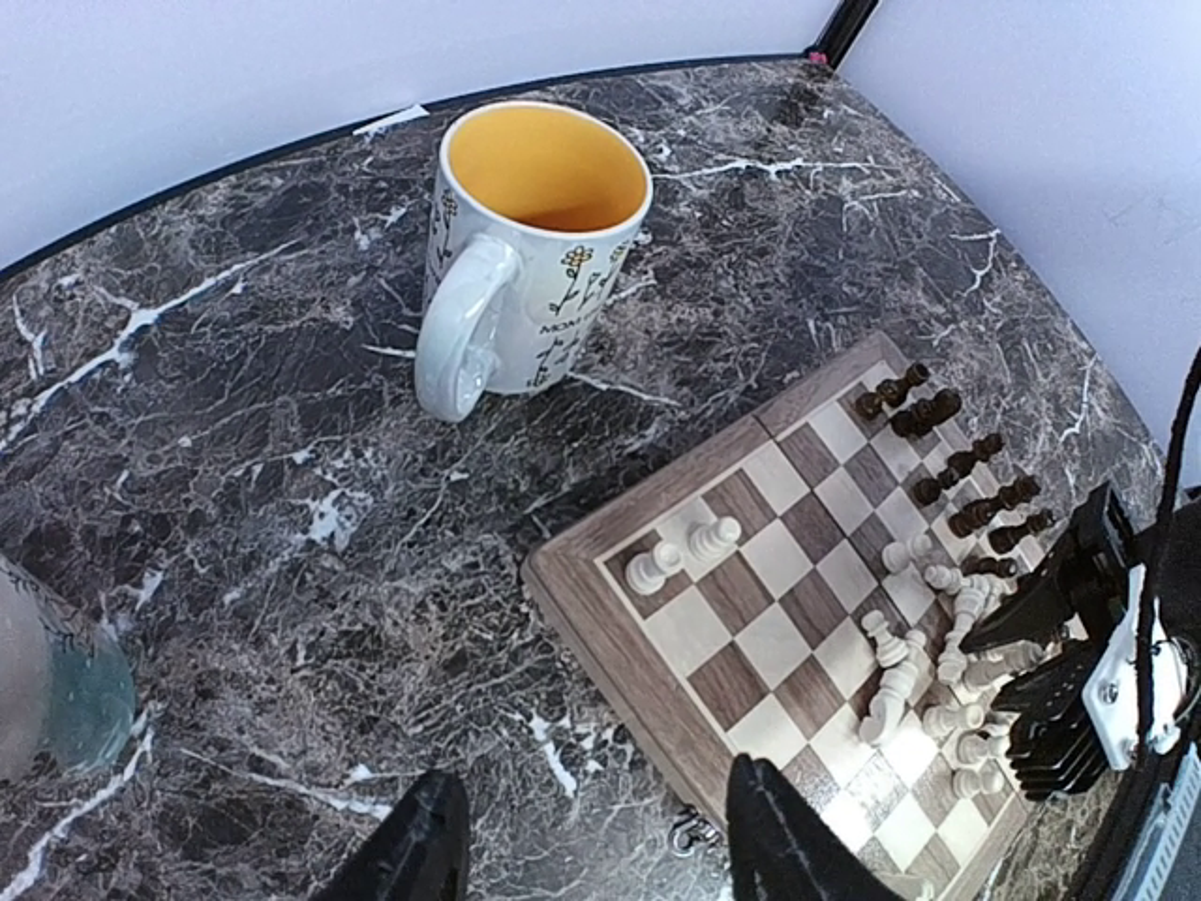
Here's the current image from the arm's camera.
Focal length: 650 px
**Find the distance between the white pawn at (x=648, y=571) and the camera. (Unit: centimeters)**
Around 26.2 cm.

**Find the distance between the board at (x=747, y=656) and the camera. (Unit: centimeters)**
Around 27.1 cm.

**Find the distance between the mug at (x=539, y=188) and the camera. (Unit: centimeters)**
Around 28.3 cm.

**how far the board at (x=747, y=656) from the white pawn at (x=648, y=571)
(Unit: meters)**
Straight line: 0.062 m.

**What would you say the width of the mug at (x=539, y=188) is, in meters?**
I'd estimate 0.079 m.

